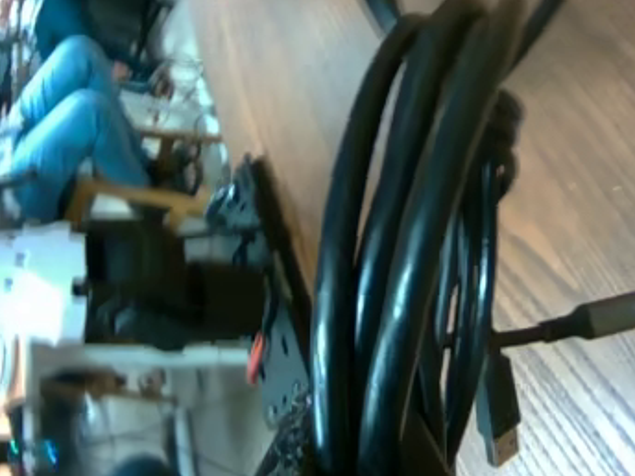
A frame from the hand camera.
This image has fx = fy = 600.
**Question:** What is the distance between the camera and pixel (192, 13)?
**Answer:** 84.4 centimeters from the camera.

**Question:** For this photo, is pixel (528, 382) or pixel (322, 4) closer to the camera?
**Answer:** Pixel (528, 382) is in front.

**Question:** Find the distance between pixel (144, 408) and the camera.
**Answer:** I'd say 291.7 centimeters.

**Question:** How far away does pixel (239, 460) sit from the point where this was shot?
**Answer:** Pixel (239, 460) sits about 228.5 centimeters away.

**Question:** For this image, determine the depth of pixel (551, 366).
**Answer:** 29.8 centimeters, roughly.

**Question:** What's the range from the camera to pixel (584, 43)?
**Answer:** I'd say 30.0 centimeters.

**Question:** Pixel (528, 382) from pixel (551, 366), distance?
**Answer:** Somewhere around 1.7 centimeters.

